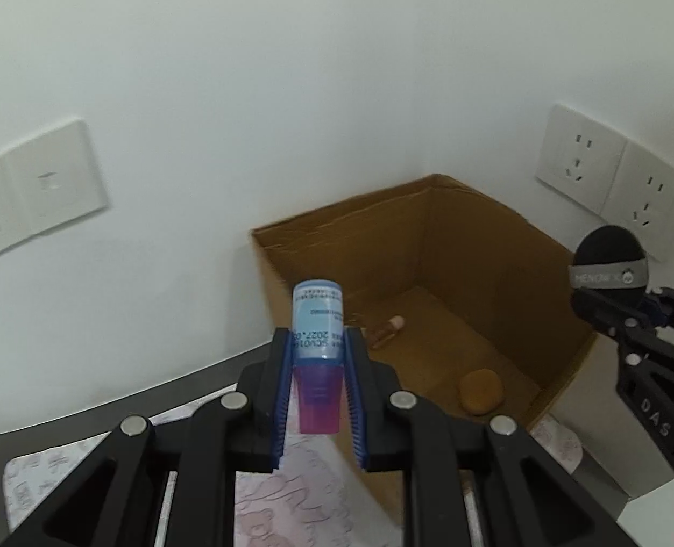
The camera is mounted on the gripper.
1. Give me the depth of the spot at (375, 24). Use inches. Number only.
10.9
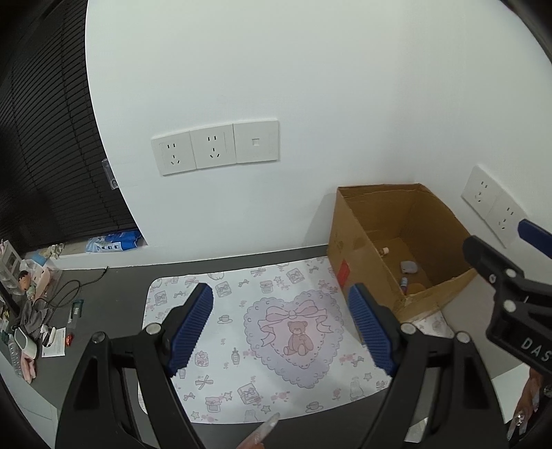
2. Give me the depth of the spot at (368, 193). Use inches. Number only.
19.4
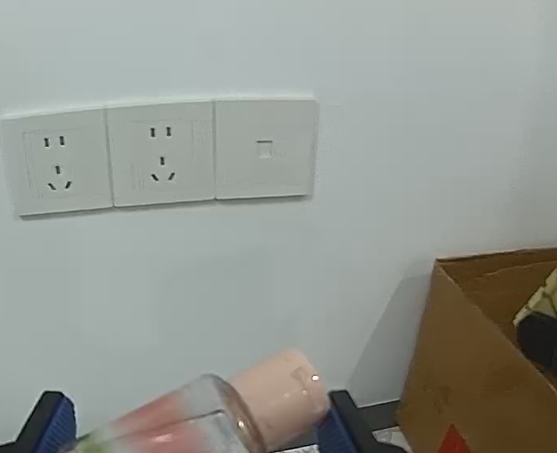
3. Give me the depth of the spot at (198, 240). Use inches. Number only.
17.0
